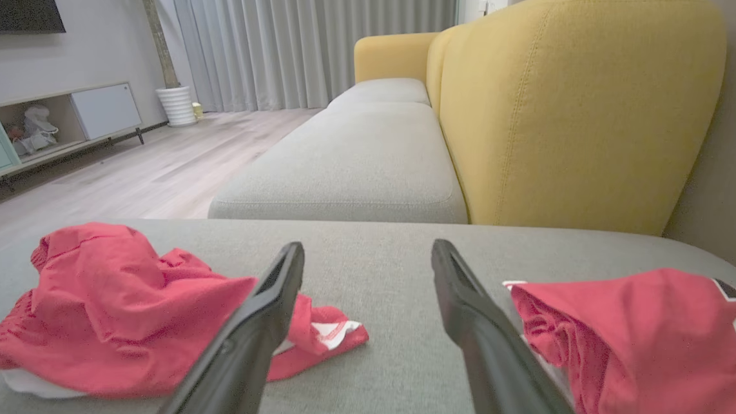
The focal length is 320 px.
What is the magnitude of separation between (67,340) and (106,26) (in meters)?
3.577

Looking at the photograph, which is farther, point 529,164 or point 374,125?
point 374,125

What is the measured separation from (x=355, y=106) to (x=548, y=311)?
136.4 cm

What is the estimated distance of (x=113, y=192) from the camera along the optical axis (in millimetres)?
1714

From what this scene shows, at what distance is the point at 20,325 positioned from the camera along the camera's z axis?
0.238m

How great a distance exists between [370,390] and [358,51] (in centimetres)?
292.2

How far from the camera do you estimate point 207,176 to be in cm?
185.8

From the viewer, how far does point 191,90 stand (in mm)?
3818

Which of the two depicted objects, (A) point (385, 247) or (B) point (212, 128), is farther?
(B) point (212, 128)

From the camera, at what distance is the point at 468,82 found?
79.6cm

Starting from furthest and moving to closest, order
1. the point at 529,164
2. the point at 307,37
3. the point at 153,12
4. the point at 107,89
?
the point at 307,37
the point at 153,12
the point at 107,89
the point at 529,164

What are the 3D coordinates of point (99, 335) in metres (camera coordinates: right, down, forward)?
(-0.208, 0.099, 0.231)

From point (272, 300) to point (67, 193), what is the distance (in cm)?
237.0

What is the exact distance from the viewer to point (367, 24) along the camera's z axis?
3.451 meters

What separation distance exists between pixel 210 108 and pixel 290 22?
4.839 ft

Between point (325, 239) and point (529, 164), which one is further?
point (529, 164)

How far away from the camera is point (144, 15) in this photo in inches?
121.16

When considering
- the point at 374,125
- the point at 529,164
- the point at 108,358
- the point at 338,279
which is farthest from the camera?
the point at 374,125

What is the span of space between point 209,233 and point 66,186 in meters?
2.136

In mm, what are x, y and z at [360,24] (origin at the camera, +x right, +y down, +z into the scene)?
(-80, -1928, 3457)

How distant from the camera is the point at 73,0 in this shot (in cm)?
239.8

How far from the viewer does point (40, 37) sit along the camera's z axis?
217.3cm

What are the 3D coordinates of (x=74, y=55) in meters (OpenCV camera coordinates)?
(-2.302, -1.195, 2.422)
